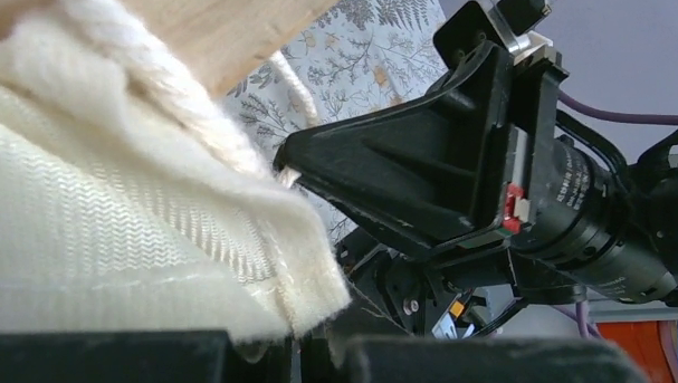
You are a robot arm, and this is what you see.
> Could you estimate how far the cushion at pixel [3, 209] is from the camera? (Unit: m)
0.057 metres.
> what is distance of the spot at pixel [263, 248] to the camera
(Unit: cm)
6.4 centimetres.
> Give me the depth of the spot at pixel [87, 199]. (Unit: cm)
5.9 centimetres.
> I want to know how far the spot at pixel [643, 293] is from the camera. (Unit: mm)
251 millimetres.
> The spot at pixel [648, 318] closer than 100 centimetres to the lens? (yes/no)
Yes.
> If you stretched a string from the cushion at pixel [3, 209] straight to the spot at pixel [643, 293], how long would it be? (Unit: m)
0.281 metres.
